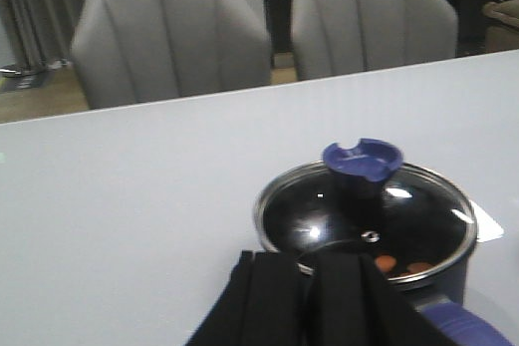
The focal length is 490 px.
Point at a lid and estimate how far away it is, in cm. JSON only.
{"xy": [297, 219], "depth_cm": 37.9}
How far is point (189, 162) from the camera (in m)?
0.667
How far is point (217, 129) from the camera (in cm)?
76.0
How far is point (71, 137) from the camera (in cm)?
74.9
